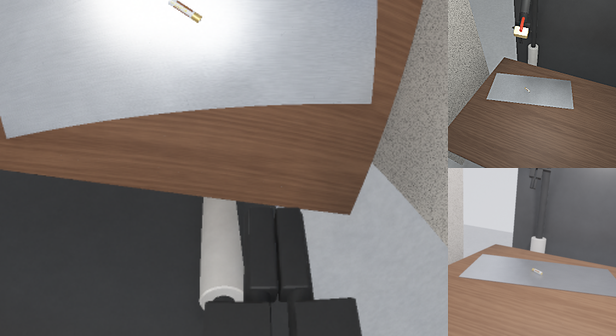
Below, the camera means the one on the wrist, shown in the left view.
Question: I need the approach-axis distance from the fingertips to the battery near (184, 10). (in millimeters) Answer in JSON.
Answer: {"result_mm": 286}

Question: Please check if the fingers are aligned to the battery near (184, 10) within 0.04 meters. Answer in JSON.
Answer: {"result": false}

